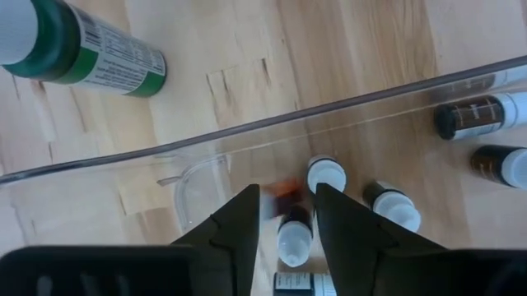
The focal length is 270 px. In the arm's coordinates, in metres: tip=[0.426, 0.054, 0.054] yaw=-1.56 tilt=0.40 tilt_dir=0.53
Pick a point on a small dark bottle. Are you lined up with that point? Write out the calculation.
Small dark bottle: at (293, 234)
Spot straight below the gripper: (301, 181)
Offset right in the picture ≈ 0.000 m
Offset up in the picture ≈ -0.022 m
Picture right, in the arm's axes = (cos(yaw), sin(yaw)) = (cos(-1.56), sin(-1.56)) = (0.011, -1.000)
Picture up, in the arm's axes = (-sin(yaw), cos(yaw)) = (1.000, 0.011)
Move = offset right * picture right + offset up * picture up = 0.000 * (0.011, -1.000) + (-0.022) * (1.000, 0.011) = (-0.022, 0.000) m
Target = tip + move = (0.426, 0.054) + (-0.022, 0.000) = (0.404, 0.054) m
Length of the move = sqrt((-0.022)^2 + 0.000^2) = 0.022 m
Lined up (within 0.02 m)? 0.022 >= 0.02, so no
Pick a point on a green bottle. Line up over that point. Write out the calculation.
Green bottle: at (82, 50)
Spot straight below the gripper: (301, 181)
Offset right in the picture ≈ -0.083 m
Offset up in the picture ≈ 0.060 m
Picture right, in the arm's axes = (cos(yaw), sin(yaw)) = (cos(-1.56), sin(-1.56)) = (0.011, -1.000)
Picture up, in the arm's axes = (-sin(yaw), cos(yaw)) = (1.000, 0.011)
Move = offset right * picture right + offset up * picture up = -0.083 * (0.011, -1.000) + 0.060 * (1.000, 0.011) = (0.059, 0.084) m
Target = tip + move = (0.426, 0.054) + (0.059, 0.084) = (0.485, 0.138) m
Length of the move = sqrt(0.059^2 + 0.084^2) = 0.103 m
Lined up before the move (within 0.02 m)? 0.103 >= 0.02, so no
